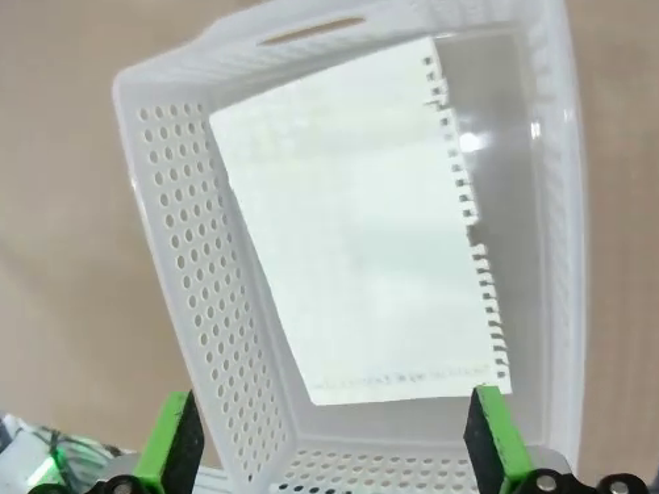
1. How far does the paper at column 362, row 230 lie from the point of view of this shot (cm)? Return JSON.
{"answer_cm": 28.0}
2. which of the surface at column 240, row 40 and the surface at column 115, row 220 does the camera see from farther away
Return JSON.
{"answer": "surface at column 115, row 220"}
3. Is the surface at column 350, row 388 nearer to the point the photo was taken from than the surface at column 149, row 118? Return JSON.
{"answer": false}
